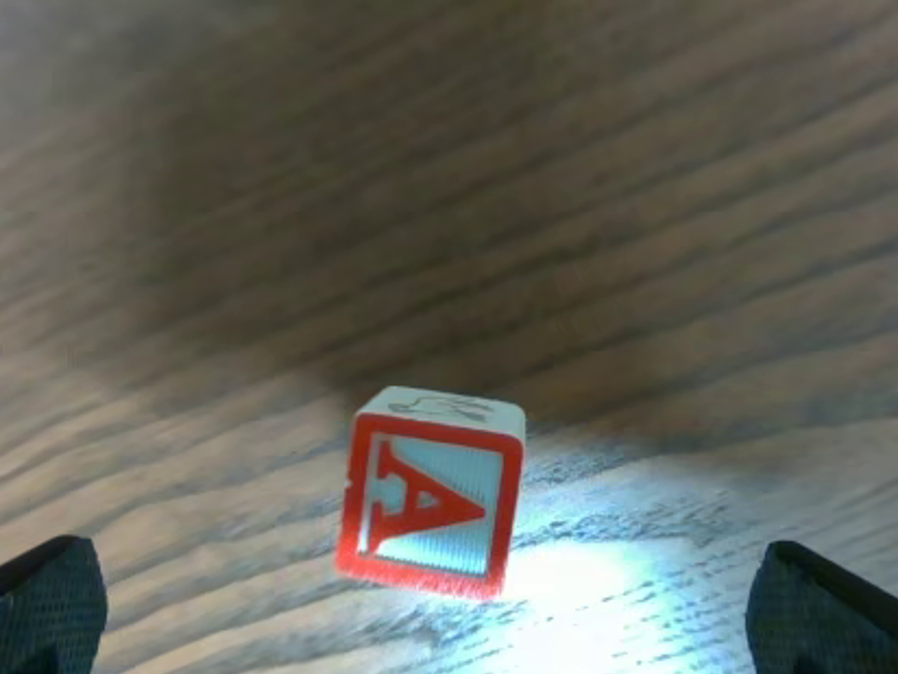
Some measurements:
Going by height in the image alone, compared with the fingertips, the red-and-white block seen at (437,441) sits higher.
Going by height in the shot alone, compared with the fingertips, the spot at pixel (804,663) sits lower.
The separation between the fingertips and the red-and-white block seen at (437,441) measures 0.028 m.
